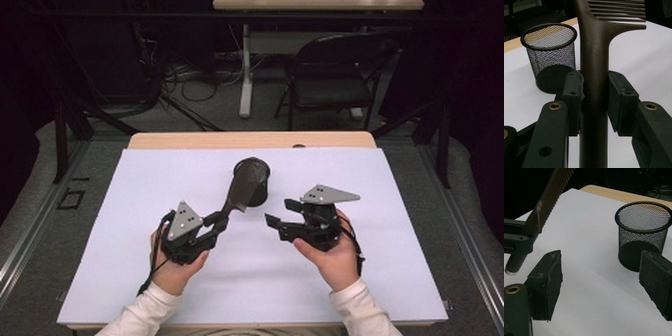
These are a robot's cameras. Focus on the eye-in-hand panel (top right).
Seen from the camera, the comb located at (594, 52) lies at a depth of 3 in.
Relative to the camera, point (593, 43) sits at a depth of 3 in.
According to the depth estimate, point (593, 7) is 4 in from the camera.
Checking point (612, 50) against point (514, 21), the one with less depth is point (612, 50).
